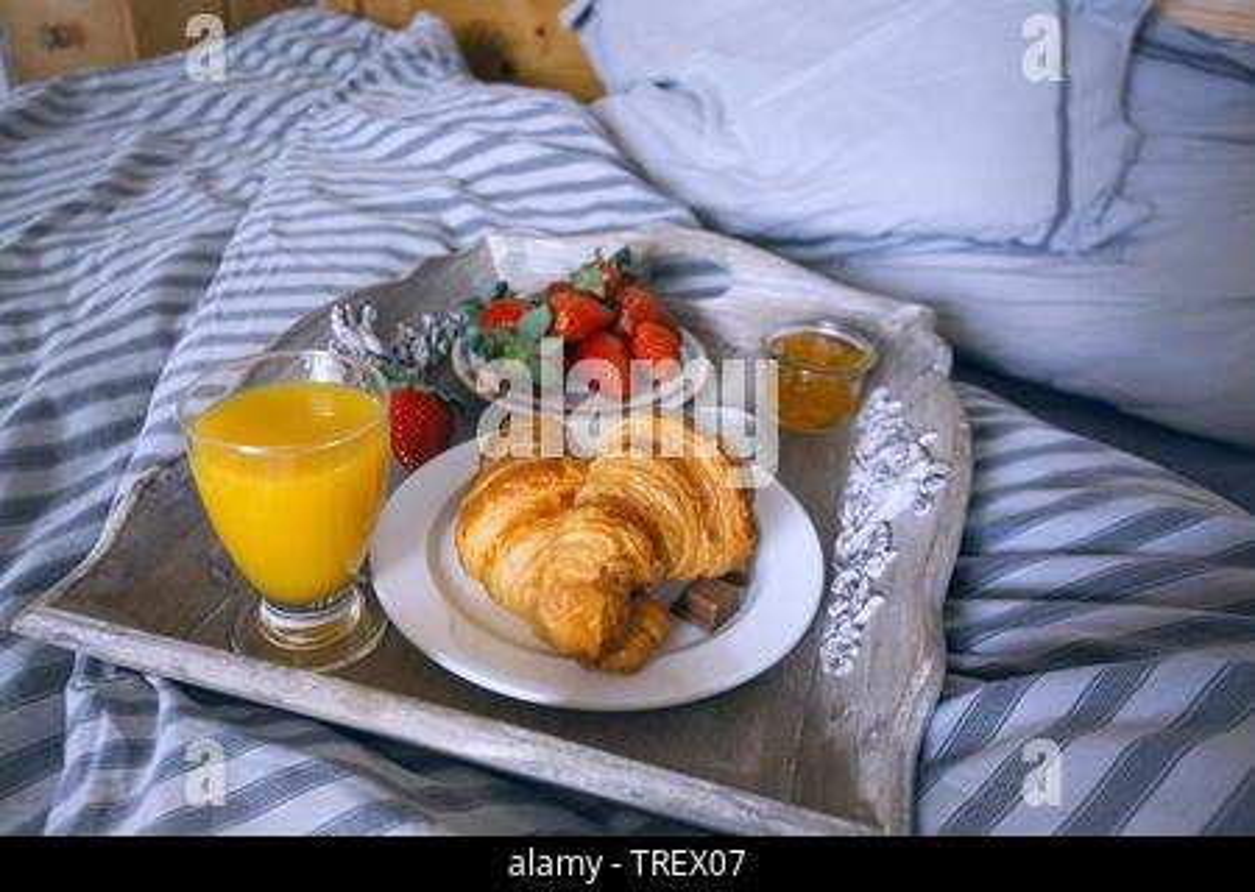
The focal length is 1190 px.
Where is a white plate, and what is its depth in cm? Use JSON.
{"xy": [528, 659], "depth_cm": 49.0}
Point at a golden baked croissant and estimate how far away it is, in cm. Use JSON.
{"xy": [603, 533], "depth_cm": 49.5}
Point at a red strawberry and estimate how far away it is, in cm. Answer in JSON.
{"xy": [419, 427], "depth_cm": 60.9}
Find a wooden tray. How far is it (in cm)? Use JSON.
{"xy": [626, 756], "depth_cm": 46.4}
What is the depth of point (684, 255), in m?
0.807
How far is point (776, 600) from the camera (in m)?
0.530
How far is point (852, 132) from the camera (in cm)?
85.4
